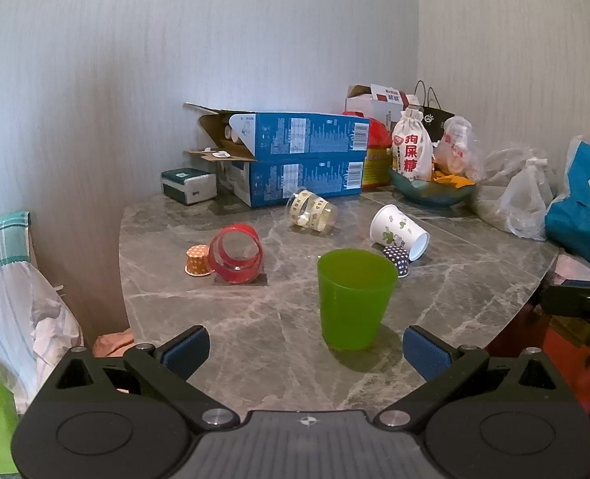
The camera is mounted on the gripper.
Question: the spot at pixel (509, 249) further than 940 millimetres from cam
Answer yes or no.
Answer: no

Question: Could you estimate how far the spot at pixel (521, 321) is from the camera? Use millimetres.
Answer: About 553 millimetres.

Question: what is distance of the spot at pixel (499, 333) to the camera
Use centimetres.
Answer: Its depth is about 28.5 centimetres.

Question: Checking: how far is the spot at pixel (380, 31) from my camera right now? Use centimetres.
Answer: Maybe 88.0 centimetres.

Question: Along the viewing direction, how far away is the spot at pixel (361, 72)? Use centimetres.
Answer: About 91.9 centimetres.

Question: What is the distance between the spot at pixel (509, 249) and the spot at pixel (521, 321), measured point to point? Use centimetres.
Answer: Looks like 22.5 centimetres.

